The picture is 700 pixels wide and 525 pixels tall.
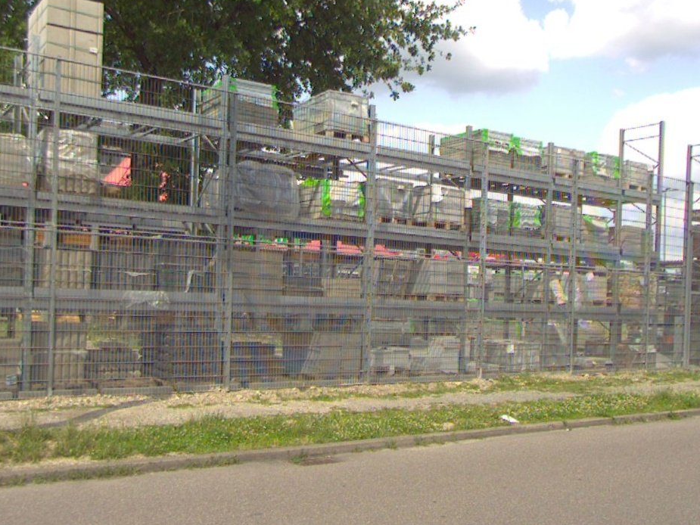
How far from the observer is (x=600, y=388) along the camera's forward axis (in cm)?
1218

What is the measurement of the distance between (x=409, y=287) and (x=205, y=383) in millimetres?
4692

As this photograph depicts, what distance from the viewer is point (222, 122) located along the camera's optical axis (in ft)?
37.0

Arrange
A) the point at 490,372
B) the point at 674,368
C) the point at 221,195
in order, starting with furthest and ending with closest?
the point at 674,368, the point at 490,372, the point at 221,195

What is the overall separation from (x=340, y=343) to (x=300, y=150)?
333 cm

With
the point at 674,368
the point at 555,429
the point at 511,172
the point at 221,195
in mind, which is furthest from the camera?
the point at 674,368

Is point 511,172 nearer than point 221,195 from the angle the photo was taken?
No

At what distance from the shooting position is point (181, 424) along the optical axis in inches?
304

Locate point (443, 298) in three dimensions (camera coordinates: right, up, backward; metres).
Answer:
(1.63, -0.62, -13.37)

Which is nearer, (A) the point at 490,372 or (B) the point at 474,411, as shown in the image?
(B) the point at 474,411

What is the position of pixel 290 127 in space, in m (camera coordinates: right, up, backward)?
(-0.98, 2.08, -12.03)

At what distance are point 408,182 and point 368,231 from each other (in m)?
2.11

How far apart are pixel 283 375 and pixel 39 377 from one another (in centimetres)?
414

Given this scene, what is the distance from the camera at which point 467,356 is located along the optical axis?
14.4 m

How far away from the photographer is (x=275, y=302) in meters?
11.5

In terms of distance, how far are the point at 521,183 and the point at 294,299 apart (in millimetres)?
6892

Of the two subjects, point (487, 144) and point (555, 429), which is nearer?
point (555, 429)

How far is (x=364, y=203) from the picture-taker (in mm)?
12022

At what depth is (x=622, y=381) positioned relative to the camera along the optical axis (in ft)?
44.9

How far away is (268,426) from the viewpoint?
8.04 meters

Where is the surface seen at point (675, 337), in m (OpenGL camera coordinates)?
(7.29, -1.64, -17.32)

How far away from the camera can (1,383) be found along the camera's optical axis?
9.04 meters

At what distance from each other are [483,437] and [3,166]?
6750 mm
